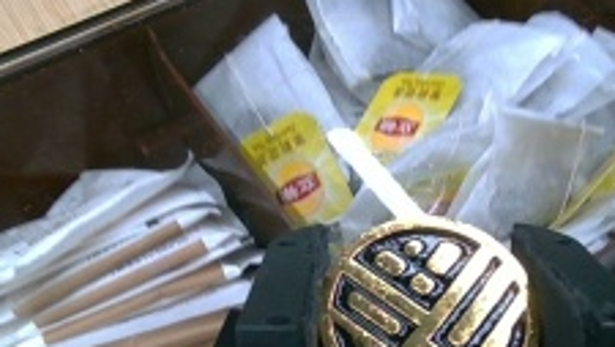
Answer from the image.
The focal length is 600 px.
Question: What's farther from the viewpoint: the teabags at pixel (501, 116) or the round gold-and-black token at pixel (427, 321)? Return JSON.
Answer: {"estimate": "teabags"}

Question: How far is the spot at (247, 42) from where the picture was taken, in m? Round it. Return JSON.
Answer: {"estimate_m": 0.19}

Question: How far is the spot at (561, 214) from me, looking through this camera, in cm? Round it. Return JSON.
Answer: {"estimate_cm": 15}

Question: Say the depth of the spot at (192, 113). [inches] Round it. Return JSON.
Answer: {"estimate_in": 7}

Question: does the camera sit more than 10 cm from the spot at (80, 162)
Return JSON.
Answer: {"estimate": true}

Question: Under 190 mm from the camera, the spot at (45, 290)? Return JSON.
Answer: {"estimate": true}

